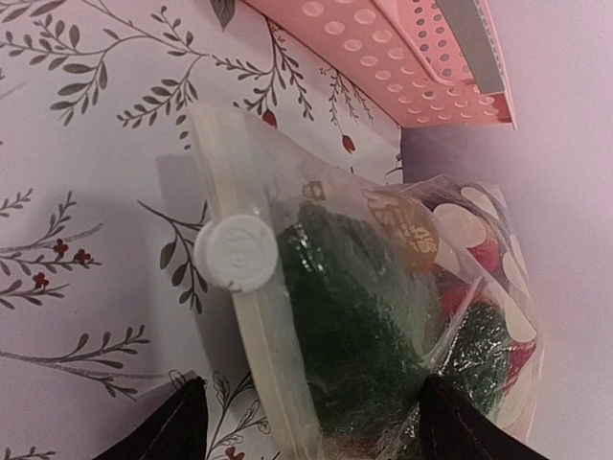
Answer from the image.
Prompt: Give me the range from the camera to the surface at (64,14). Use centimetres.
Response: 6.2 cm

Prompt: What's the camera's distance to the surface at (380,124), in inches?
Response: 7.8 in

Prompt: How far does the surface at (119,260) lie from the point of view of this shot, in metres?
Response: 0.080 m

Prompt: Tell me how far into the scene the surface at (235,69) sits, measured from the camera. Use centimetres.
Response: 11.3 cm

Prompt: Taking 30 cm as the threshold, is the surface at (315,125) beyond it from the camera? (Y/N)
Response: N

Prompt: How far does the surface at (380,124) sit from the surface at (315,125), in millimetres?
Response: 68 mm

